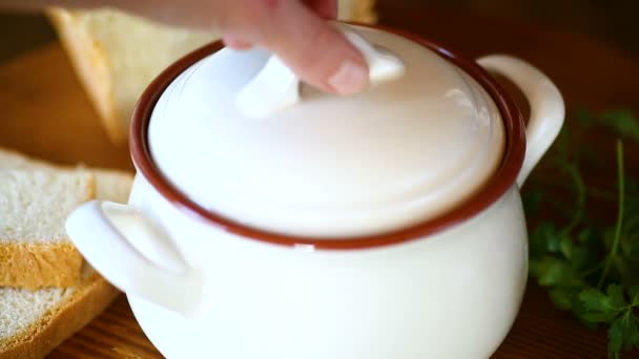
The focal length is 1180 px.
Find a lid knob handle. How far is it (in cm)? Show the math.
Position in the image: (286, 82)
Edge pixels: (235, 101), (391, 53)
Size in pixels = sqrt((391 - 235)^2 + (101 - 53)^2) = 163 px
Real size: about 5.8 cm
Distance from the camera = focal length * real size / size in pixels = 1180 * 5.8 / 163 = 42.0 cm
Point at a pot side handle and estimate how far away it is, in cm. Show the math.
Position in the image: (126, 258)
Edge pixels: (75, 210), (198, 303)
Size in pixels = sqrt((198 - 75)^2 + (303 - 210)^2) = 154 px
Real size: about 5.5 cm
Distance from the camera = focal length * real size / size in pixels = 1180 * 5.5 / 154 = 42.1 cm
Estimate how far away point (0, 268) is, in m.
0.511
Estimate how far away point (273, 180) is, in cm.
41.0
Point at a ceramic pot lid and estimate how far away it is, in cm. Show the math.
Position in the image: (328, 146)
Edge pixels: (151, 146), (501, 143)
Size in pixels = sqrt((501 - 151)^2 + (146 - 143)^2) = 350 px
Real size: about 12.5 cm
Distance from the camera = focal length * real size / size in pixels = 1180 * 12.5 / 350 = 42.1 cm
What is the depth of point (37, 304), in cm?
50.9
